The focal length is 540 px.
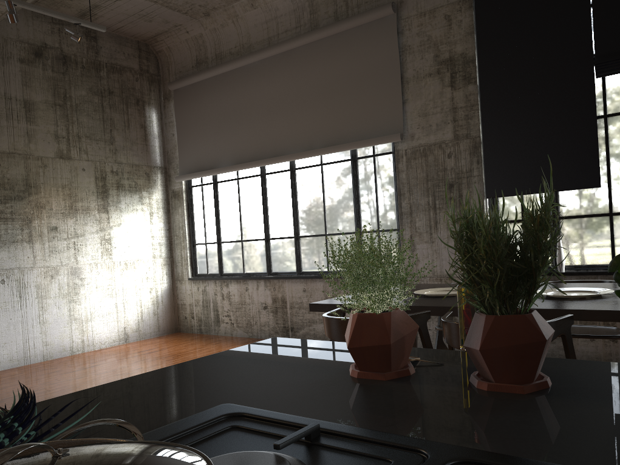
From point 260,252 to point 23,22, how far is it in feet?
16.0

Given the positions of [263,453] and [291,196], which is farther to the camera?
[291,196]

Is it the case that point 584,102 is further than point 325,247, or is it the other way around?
point 325,247

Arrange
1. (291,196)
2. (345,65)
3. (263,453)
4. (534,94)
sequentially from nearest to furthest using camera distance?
(263,453) → (534,94) → (345,65) → (291,196)

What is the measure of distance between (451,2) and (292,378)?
662cm

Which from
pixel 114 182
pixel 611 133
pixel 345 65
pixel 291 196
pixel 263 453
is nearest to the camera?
pixel 263 453

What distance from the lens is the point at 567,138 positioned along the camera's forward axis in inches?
231

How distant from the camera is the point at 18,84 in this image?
7899 mm

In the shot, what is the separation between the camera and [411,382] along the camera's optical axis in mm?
925

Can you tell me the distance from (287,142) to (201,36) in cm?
265

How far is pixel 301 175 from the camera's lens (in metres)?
8.19

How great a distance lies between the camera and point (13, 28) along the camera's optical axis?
311 inches

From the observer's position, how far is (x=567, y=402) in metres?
0.76

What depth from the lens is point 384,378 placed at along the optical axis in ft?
3.11

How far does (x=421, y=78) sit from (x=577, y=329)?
12.0 ft

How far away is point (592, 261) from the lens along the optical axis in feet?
19.1

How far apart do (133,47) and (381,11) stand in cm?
475

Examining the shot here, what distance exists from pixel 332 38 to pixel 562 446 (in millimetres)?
7590

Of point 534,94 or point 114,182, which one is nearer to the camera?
point 534,94

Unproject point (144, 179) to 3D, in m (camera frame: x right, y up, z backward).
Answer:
(-2.91, 0.92, -9.53)

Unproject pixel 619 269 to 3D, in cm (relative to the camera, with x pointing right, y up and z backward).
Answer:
(44, -5, -76)

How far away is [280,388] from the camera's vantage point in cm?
94

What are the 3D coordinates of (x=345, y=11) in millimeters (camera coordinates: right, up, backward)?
(493, 3039, -7519)
